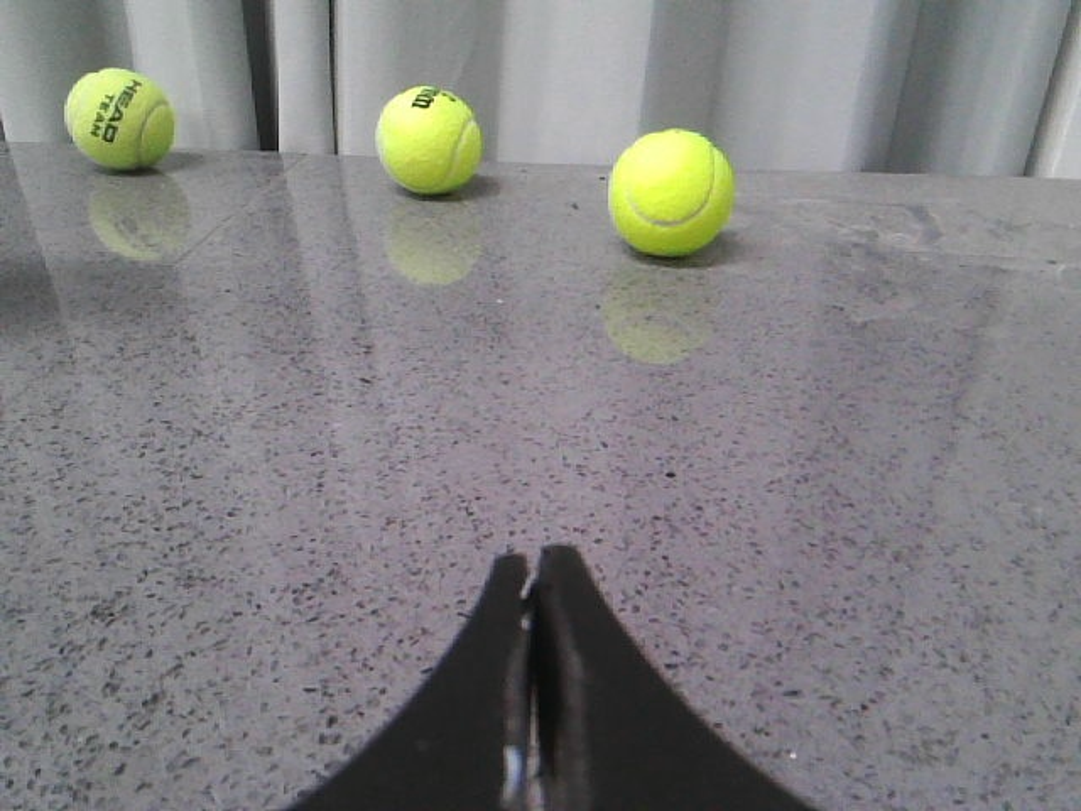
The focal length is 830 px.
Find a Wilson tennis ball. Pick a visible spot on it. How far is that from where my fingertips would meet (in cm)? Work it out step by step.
Where the fingertips would meet: at (556, 614), depth ≈ 11.7 cm
Wilson tennis ball: at (673, 181), depth ≈ 42.2 cm
Forward = object depth − fingertip depth = 42.2 − 11.7 = 30.5 cm
Right of the fingertips ≈ 6.7 cm
Down from the fingertips ≈ -13.5 cm
Distance = √(forward² + right² + down²) = √(30.5² + 6.7² + (-13.5)²) = 34.0 cm
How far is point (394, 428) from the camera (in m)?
0.293
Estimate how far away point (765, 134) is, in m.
0.636
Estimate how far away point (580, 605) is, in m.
0.094
